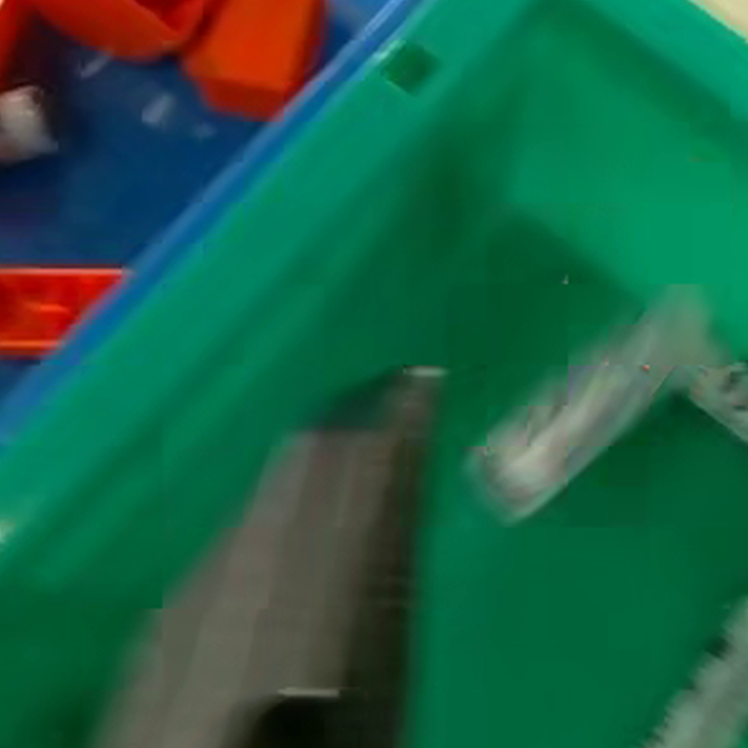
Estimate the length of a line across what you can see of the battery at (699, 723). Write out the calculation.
Physical span ≈ 1.3 cm
Edge pixels: (673, 705), (733, 747)
Span in the image = √((733 - 673)² + (747 - 705)²) = 73 px
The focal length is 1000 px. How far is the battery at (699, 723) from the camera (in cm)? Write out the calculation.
Depth = focal length · physical span / span in the image = 1000 · 1.3 / 73 = 17.8 cm
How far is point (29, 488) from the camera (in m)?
0.12
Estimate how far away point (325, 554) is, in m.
0.07
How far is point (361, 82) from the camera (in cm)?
14.3
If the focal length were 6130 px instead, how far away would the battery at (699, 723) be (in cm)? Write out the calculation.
Depth = focal length · physical span / span in the image = 6130 · 1.3 / 73 = 109.2 cm
